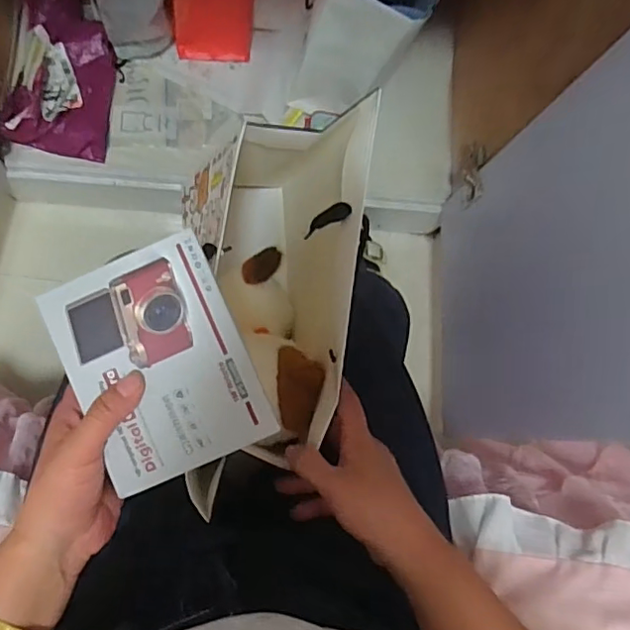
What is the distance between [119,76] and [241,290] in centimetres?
59.7

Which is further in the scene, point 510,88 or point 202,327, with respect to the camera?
point 510,88

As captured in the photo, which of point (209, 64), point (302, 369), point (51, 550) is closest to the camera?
point (51, 550)

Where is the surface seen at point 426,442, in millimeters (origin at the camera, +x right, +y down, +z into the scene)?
(96, 118, 531)

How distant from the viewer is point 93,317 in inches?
13.08

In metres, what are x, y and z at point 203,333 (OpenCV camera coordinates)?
(-0.070, 0.012, 0.338)

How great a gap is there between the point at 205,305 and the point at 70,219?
2.689 feet

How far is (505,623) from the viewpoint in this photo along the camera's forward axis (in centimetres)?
35.2

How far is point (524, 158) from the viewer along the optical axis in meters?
0.80

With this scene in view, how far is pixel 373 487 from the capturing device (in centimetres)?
39.4

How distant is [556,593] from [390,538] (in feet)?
0.82

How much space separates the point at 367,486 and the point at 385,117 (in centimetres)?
77.5

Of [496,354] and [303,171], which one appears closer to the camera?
[303,171]

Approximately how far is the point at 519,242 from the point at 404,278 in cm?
29.5

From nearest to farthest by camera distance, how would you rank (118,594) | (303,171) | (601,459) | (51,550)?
(51,550), (118,594), (303,171), (601,459)

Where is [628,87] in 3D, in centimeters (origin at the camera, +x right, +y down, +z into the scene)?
(33.1, -24.4, 70.0)

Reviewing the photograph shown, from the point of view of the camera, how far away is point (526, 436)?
0.89 meters

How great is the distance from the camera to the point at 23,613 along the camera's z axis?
0.954ft

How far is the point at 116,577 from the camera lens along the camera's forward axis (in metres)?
0.37

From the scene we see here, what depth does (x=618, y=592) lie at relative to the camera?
0.54 metres

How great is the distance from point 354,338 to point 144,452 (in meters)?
0.27

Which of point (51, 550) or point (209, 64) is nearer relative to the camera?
point (51, 550)

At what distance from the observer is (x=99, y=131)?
0.89 meters
